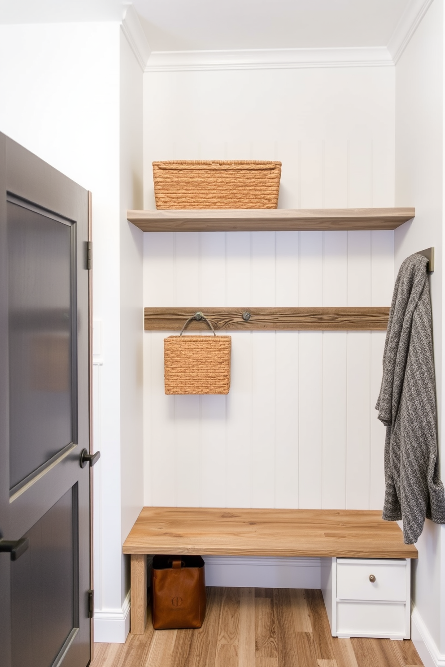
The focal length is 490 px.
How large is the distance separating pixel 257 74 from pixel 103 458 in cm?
190

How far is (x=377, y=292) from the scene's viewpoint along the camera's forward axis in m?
2.34

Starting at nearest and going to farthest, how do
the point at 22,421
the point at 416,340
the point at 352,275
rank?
the point at 22,421, the point at 416,340, the point at 352,275

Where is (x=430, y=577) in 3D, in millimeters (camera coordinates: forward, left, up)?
(1870, -793, -932)

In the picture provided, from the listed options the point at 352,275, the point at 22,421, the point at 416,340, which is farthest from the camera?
the point at 352,275

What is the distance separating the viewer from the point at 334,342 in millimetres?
2357

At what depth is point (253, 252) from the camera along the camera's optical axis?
92.9 inches

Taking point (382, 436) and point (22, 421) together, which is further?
point (382, 436)

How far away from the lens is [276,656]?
192 cm

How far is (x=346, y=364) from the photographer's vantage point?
2.36m

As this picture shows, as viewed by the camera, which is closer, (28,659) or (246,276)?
(28,659)

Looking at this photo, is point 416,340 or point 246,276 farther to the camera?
point 246,276

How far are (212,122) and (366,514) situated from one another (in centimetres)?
201

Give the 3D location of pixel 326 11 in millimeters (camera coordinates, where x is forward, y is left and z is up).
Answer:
(1961, -416, 1290)

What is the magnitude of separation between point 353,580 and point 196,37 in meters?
2.44

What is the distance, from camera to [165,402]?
2.41 m

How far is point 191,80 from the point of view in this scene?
7.73 ft

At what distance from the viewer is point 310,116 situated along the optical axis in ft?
7.68

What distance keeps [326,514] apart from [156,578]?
82 cm

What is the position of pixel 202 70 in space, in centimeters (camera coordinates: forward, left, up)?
(235, 9, 126)

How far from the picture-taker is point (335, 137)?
7.66 ft

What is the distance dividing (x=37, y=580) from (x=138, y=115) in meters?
1.94

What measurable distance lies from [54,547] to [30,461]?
34cm
